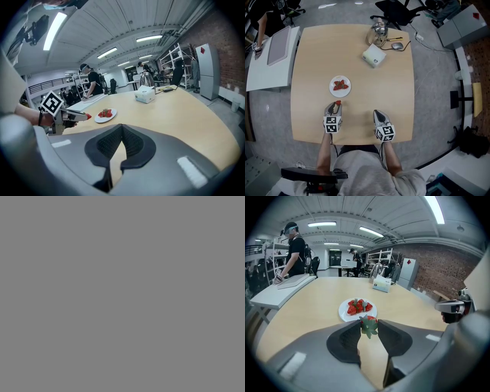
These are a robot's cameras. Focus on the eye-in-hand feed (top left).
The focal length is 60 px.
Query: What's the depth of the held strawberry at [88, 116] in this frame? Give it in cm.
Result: ~24.4 centimetres
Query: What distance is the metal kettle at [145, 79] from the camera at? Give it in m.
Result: ~0.485 metres
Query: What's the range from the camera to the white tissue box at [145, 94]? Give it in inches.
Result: ~14.1 inches
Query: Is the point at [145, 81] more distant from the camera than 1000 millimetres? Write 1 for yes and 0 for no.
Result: 0
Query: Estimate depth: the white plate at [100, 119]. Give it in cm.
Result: ~32.7 centimetres
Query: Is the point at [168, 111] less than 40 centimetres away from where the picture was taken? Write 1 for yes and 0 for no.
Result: 1
